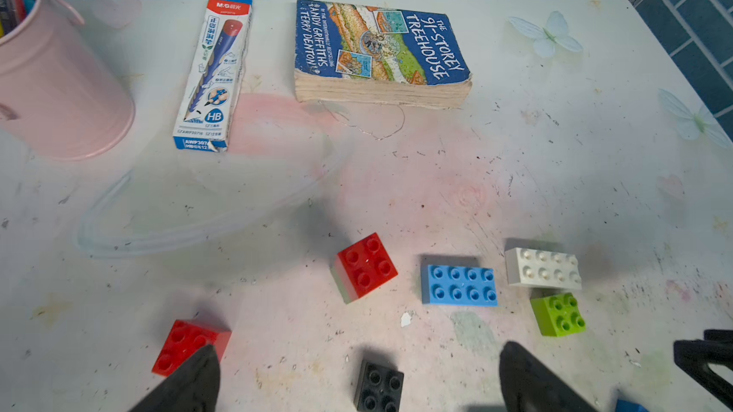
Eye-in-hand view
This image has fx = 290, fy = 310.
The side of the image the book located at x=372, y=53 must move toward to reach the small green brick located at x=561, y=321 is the right.
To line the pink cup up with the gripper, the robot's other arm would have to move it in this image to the right.
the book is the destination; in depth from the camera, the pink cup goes farther
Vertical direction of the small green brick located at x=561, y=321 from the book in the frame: down
